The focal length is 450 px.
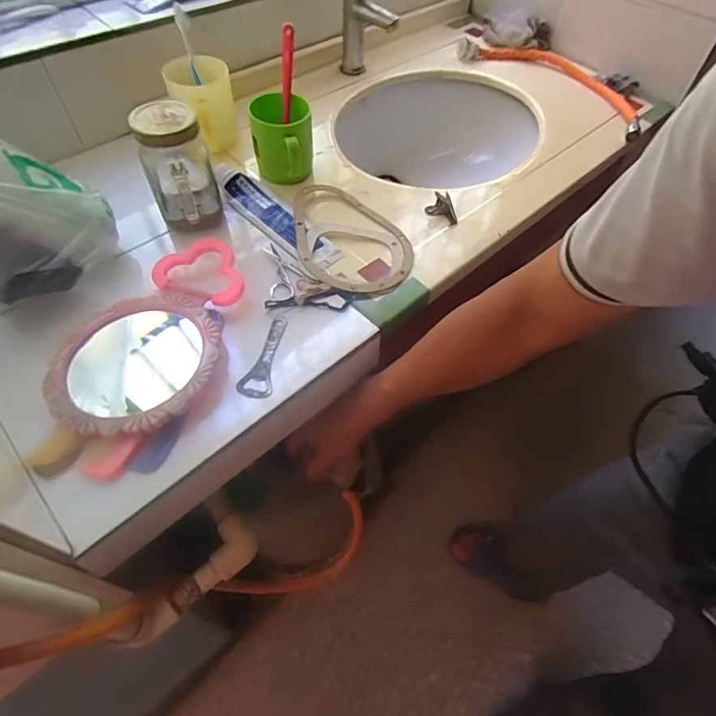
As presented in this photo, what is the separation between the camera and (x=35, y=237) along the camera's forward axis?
488 mm

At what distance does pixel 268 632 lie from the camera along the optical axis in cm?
105.7

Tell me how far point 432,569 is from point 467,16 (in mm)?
1306

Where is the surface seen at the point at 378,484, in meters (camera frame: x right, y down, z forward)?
(0.055, 0.337, 1.201)

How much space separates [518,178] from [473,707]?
1.056 m

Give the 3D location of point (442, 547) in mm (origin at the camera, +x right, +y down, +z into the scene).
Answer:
(221, 494, 1166)

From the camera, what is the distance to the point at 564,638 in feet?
3.356

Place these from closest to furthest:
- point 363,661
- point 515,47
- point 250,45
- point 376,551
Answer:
1. point 250,45
2. point 515,47
3. point 363,661
4. point 376,551

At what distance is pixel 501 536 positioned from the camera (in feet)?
3.396

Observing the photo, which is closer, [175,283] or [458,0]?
[175,283]

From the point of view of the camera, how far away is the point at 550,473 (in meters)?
1.203

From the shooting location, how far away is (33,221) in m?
0.472

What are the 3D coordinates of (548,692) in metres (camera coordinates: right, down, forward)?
(0.409, 0.716, 0.946)

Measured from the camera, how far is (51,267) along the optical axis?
49.0cm

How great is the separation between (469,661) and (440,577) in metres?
0.187

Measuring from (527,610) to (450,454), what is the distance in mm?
411

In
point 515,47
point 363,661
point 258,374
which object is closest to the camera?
point 258,374

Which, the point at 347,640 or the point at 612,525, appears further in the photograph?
the point at 347,640

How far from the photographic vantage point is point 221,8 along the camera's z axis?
71.4 cm

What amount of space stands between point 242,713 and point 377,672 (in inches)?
11.72

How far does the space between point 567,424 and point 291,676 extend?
2.997ft

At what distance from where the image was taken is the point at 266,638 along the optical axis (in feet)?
3.444

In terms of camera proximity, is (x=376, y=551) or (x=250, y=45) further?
(x=376, y=551)
